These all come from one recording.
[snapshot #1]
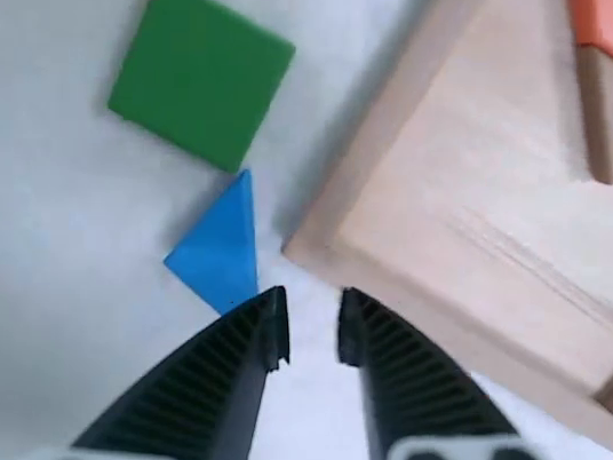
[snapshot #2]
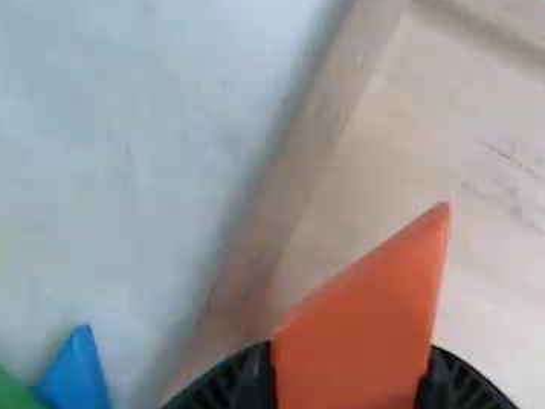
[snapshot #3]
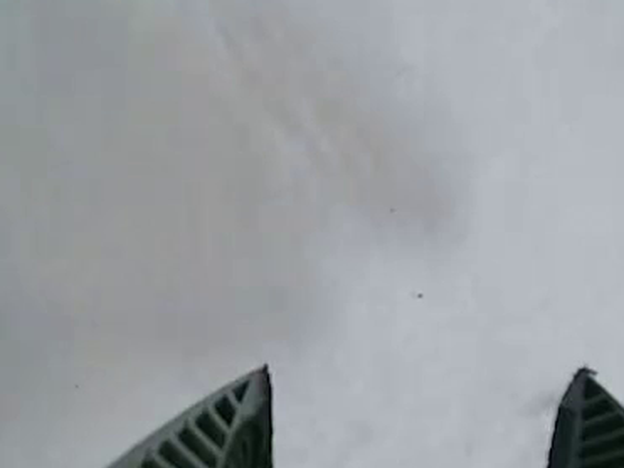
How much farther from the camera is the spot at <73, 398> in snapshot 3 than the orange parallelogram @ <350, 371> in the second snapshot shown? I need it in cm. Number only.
2.3
